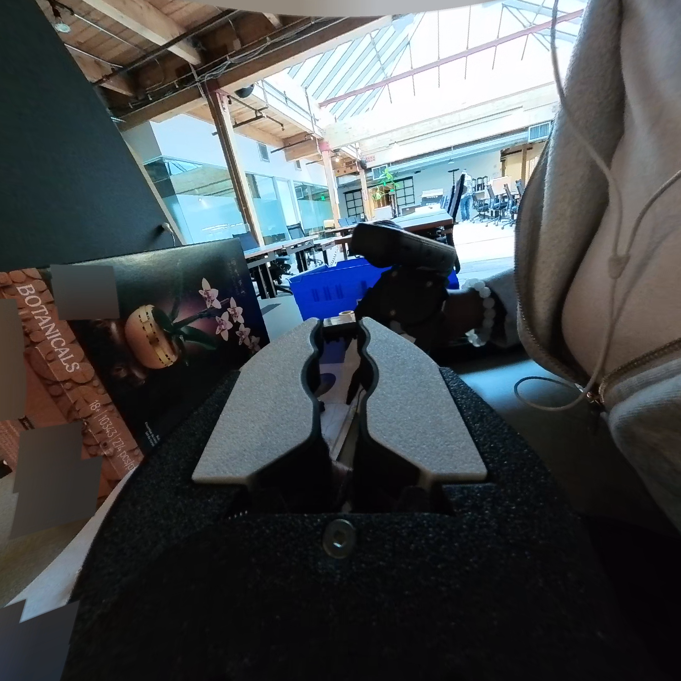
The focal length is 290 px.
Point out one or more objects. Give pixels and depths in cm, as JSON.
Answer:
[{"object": "blue bin", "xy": [331, 294], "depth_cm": 51.2}, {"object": "grey jacket", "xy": [555, 241], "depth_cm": 19.3}, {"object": "tan round stud", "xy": [346, 315], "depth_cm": 14.3}]

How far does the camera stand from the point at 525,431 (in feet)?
0.74

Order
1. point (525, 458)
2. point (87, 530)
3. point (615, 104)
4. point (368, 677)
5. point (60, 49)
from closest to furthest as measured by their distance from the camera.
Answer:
point (368, 677), point (525, 458), point (615, 104), point (87, 530), point (60, 49)

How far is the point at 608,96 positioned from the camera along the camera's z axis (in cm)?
15.9

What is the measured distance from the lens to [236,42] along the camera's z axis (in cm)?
342.0

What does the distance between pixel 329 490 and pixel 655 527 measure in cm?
18.2

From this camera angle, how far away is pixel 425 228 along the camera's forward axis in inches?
73.76

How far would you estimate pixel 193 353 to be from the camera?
1.042 feet

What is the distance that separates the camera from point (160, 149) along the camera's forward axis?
13.565ft

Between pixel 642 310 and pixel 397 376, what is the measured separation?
14.5cm

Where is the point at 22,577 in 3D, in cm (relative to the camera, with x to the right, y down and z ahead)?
(-21.4, 15.9, 19.2)

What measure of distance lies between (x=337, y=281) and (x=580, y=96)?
36.3 cm

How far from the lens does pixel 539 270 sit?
20.5 cm

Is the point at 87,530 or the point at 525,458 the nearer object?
the point at 525,458

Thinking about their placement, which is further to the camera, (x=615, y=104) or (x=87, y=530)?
(x=87, y=530)

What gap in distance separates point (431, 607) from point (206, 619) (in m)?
0.03

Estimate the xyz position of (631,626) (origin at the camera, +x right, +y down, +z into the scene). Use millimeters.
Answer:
(113, 111, 111)

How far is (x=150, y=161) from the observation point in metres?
4.26
